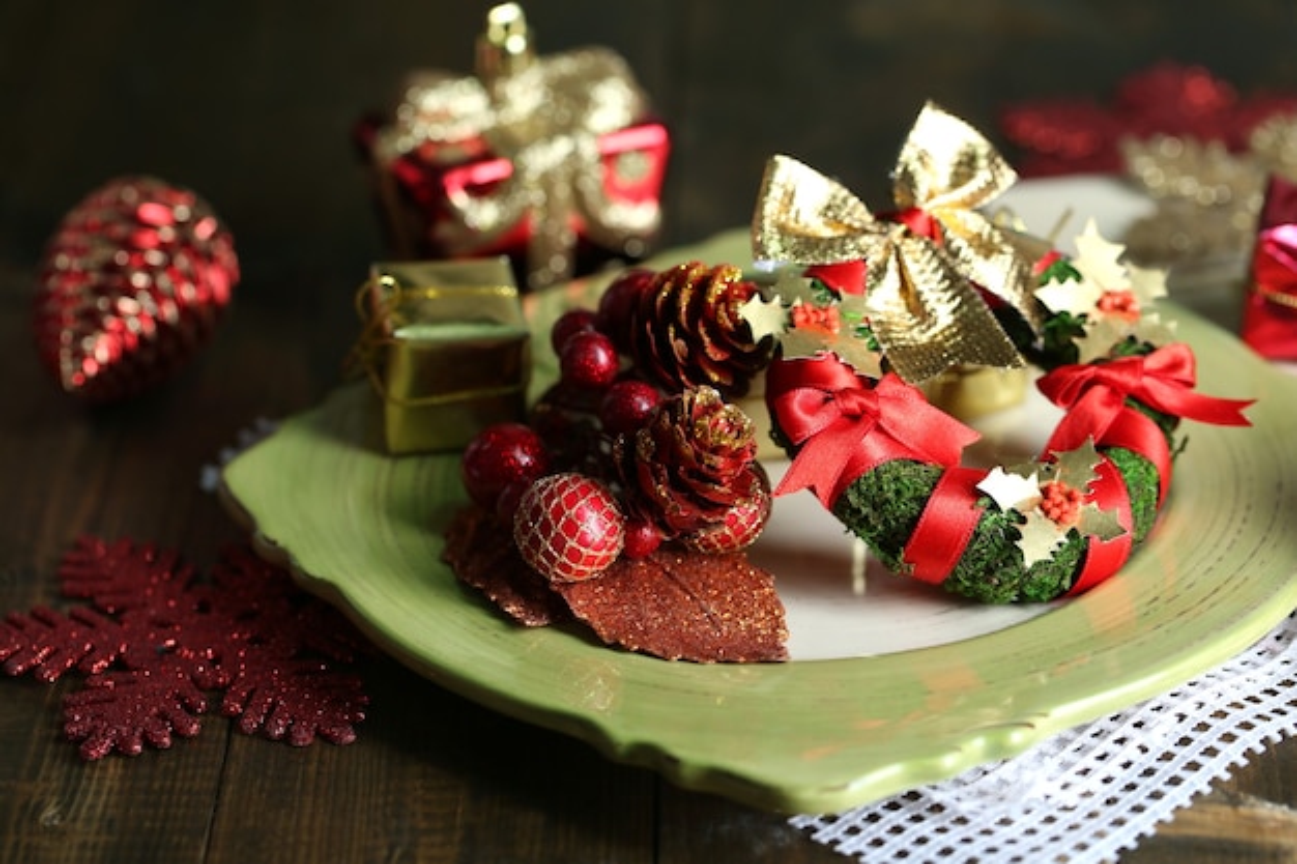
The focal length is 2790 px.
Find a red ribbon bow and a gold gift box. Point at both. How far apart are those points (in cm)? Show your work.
Red ribbon bow: at (1126, 421), depth ≈ 66.0 cm
Gold gift box: at (444, 351), depth ≈ 69.2 cm
Difference in the image plane ≈ 16.5 cm
Depth difference = 69.2 − 66.0 = 3.2 cm
Straight-line distance = √(difference in the image plane² + depth difference²) = √(16.5² + 3.2²) = 16.8 cm
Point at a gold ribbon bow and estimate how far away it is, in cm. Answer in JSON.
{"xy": [908, 260], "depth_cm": 67.0}
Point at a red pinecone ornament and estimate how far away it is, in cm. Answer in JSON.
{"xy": [131, 286], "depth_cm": 75.8}
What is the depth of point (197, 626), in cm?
67.0
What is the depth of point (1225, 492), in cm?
67.9
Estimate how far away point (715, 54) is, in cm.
98.1
